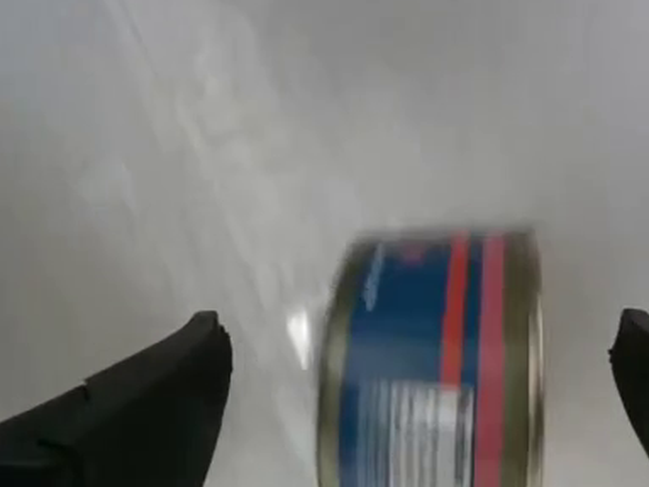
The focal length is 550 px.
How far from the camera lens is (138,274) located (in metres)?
0.197

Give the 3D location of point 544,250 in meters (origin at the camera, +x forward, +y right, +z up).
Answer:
(0.171, 0.071, -0.002)

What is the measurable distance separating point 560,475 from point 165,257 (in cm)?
15.0

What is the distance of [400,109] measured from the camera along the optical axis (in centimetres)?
18.2

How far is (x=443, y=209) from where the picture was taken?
0.178 m

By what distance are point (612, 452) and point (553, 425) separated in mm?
20

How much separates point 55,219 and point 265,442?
10.8cm

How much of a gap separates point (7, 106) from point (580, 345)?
0.217 m

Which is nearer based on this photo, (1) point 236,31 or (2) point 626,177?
(2) point 626,177

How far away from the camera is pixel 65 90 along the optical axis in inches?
8.07

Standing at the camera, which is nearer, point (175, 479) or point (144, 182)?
point (175, 479)

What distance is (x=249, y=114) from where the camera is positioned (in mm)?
192

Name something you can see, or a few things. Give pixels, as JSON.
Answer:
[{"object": "small round metal tin", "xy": [429, 386]}]

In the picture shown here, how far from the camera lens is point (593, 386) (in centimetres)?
16.7

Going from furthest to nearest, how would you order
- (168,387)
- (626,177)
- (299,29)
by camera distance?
(299,29)
(626,177)
(168,387)

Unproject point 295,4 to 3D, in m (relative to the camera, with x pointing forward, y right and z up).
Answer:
(0.190, -0.009, 0.082)

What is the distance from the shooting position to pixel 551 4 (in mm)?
174

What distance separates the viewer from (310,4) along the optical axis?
0.189 metres
